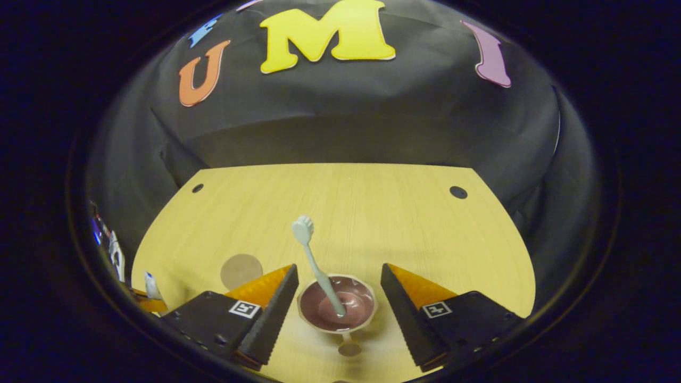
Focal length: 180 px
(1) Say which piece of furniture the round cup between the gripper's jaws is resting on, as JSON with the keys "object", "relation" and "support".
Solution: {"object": "cup", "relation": "on", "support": "table"}
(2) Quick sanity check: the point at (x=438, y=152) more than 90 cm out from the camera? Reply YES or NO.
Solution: NO
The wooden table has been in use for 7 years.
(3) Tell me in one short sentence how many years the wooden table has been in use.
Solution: The wooden table has been in use for 7 years.
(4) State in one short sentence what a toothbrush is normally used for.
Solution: It is used for cleaning teeth.
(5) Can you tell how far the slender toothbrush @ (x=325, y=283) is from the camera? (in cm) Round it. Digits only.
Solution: 15
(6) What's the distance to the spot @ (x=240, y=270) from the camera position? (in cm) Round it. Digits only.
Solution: 26
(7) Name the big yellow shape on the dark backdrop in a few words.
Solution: The letter M
